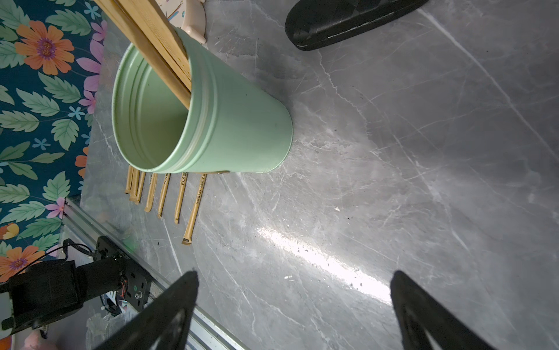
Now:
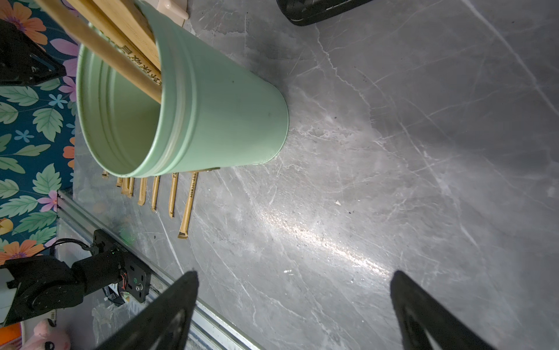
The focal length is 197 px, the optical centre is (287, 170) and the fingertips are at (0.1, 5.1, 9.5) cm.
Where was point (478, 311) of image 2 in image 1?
[472, 315]
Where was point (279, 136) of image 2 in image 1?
[284, 146]
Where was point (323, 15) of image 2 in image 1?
[324, 42]
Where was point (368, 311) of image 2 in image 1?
[366, 318]
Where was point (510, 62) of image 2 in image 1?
[487, 84]
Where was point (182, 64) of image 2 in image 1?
[207, 76]
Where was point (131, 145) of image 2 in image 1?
[153, 147]
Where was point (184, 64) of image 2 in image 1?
[209, 77]
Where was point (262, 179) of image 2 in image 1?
[266, 187]
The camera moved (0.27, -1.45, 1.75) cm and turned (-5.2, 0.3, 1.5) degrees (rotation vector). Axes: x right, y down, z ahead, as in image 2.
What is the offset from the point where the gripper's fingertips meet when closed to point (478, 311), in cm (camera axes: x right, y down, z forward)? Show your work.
Same point in image 1: (472, 315)
Lens distortion: small
With the camera's turn undone = (472, 315) rotated by (5.2, -0.3, -1.5) degrees = (463, 284)
Disparity in y = 284 - 311 = -27 px
Pixels from centre = 284 - 170 = 114 px
Depth = (focal length × move down - pixels from centre × move ahead) / disparity = (197 × (-1.45) - 114 × 1.75) / (-27) = (-285.65 - 199.5) / (-27) = -485.15 / (-27) = 18.0 cm
Right of the camera ≈ 17.4 cm
Down from the camera ≈ 12.1 cm
From the fingertips = (right, down, depth) - fingertips = (17.4, 12.1, 18.0) - (0.1, 5.1, 9.5) = (17.3, 7.0, 8.5) cm
Between the fingers? no
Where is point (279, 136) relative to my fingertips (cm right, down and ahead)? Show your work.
Same point in image 1: (284, 146)
Lens distortion: small
With the camera's turn undone = (284, 146) rotated by (5.2, -0.3, -1.5) degrees = (282, 128)
Disparity in y = 128 - 136 = -8 px, too small to triangulate
Depth ≈ 23.6 cm
Right of the camera ≈ -1.0 cm
Down from the camera ≈ -3.8 cm
From the fingertips = (right, down, depth) - fingertips = (-1.0, -3.8, 23.6) - (0.1, 5.1, 9.5) = (-1.1, -8.9, 14.1) cm
Between the fingers? no
